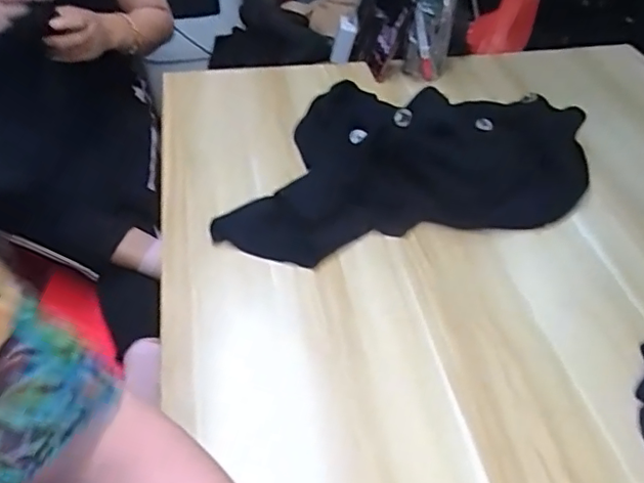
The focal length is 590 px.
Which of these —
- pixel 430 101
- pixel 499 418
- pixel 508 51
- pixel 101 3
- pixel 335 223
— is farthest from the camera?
pixel 508 51

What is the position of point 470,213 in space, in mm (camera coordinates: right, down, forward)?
(207, -39, 811)

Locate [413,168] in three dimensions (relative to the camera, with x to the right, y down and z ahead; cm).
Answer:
(12.8, -10.2, 81.6)

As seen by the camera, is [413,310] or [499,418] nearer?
[499,418]

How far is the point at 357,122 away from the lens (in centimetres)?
90.0

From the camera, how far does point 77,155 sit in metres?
0.969

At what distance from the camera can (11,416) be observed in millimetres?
215

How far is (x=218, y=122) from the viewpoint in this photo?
101.5 cm

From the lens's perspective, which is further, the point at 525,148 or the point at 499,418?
the point at 525,148

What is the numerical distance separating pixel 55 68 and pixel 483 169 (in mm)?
661

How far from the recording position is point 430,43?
1066 millimetres

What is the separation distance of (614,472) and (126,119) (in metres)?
0.924

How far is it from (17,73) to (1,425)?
2.731ft

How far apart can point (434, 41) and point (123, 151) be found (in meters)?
0.584

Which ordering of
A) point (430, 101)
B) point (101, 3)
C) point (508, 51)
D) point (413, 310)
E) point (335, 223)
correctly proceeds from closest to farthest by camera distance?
point (413, 310)
point (335, 223)
point (430, 101)
point (101, 3)
point (508, 51)

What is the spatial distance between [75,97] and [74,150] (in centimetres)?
8.4

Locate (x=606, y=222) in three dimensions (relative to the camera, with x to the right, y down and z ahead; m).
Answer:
(0.425, -0.028, 0.855)

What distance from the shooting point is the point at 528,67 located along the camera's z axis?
115.9 cm

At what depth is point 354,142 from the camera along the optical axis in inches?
34.94

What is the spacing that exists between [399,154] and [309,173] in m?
0.135

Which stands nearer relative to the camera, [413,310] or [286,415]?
[286,415]

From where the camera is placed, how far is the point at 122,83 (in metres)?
1.082

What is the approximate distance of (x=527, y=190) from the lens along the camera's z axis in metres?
0.814
